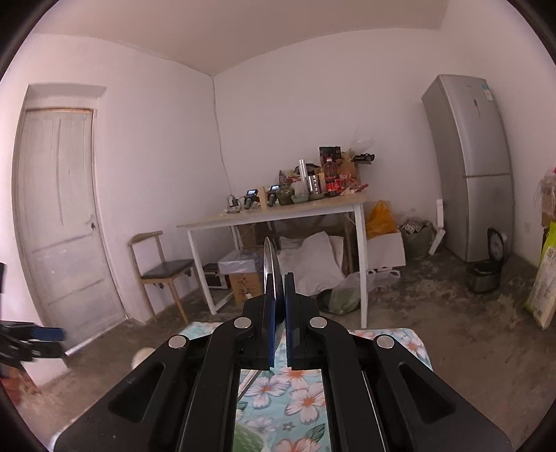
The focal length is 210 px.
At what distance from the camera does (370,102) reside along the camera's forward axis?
5.908 ft

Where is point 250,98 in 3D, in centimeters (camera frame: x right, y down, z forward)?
(-40.6, -162.6, 228.2)

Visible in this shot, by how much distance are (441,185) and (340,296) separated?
152.7 cm

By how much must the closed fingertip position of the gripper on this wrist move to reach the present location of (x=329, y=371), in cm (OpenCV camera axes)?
(1.3, 0.8, -7.5)

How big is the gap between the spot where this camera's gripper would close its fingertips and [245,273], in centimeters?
137.6

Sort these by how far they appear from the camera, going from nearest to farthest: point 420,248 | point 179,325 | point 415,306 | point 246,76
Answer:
point 415,306
point 179,325
point 420,248
point 246,76

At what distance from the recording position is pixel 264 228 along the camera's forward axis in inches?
87.58

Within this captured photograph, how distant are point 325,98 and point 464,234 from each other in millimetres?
1912

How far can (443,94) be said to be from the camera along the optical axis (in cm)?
111.8

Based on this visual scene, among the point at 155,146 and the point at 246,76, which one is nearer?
the point at 155,146

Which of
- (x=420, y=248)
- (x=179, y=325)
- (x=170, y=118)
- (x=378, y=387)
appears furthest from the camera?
(x=170, y=118)

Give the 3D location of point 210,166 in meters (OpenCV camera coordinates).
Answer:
(-0.889, -0.764, 2.410)

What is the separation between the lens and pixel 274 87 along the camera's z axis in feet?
7.024

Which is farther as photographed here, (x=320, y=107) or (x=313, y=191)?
(x=320, y=107)

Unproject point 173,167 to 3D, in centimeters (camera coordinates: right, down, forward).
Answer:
(-111.8, -63.3, 191.6)

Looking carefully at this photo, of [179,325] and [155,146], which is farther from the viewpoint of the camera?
[155,146]

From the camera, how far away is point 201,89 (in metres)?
2.252

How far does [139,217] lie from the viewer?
1.543m

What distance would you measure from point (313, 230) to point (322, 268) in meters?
0.529

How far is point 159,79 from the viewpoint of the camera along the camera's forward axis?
164.1 centimetres

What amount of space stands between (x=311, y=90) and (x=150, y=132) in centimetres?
175.3

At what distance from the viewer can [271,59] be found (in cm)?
206.8

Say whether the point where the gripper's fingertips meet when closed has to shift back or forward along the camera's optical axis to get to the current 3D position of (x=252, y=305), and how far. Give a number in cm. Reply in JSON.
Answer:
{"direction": "back", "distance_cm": 3.5}

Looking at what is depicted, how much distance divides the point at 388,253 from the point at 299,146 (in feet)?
4.659

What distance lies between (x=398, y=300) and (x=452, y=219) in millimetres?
1019

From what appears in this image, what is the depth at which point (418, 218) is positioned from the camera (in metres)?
1.821

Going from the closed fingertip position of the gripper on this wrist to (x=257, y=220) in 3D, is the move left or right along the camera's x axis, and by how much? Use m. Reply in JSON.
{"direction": "left", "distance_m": 0.141}
